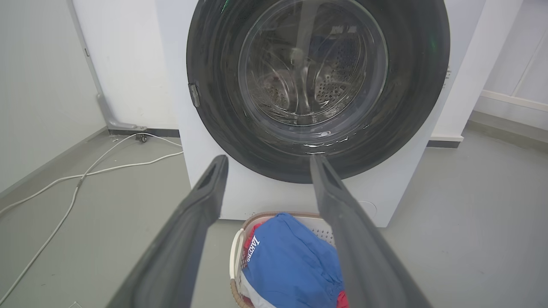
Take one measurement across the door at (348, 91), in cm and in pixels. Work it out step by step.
Actual span ≈ 48.5 cm
Opposite edges: (189, 91), (440, 91)
Span in pixels = 440 - 189 = 251 px
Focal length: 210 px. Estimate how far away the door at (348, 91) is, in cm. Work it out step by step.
Depth = focal length * actual span / span in pixels = 210 * 48.5 / 251 = 40.6 cm
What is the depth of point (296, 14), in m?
0.40
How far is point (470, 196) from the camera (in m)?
0.82
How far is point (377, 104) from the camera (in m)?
0.44
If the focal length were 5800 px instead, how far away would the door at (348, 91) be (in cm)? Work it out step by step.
Depth = focal length * actual span / span in pixels = 5800 * 48.5 / 251 = 1120.7 cm
